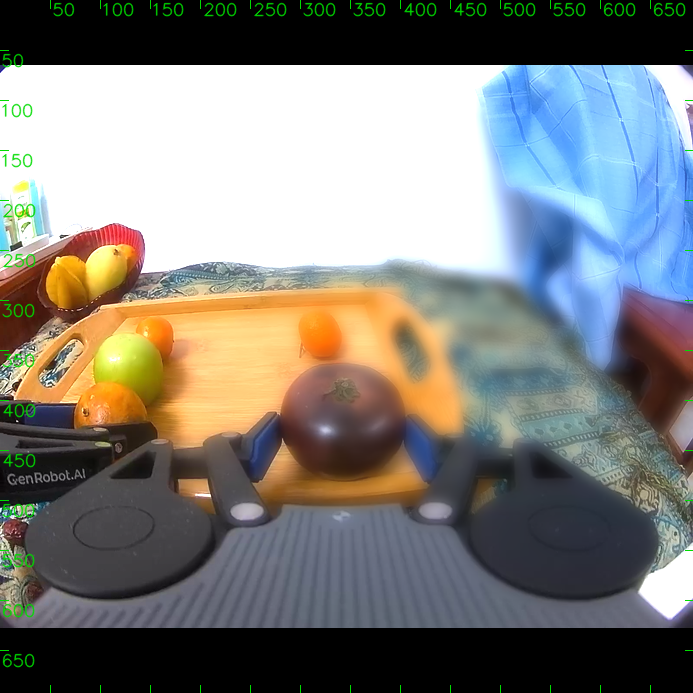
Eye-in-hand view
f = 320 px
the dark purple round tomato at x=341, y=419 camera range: 12.8 cm
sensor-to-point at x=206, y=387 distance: 24.2 cm
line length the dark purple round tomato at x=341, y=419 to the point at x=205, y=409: 13.9 cm
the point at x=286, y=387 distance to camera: 24.5 cm
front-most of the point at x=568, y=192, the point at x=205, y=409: the point at x=205, y=409
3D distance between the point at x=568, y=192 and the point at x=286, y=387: 52.7 cm
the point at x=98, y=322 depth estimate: 30.3 cm
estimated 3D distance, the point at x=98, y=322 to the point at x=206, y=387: 19.8 cm
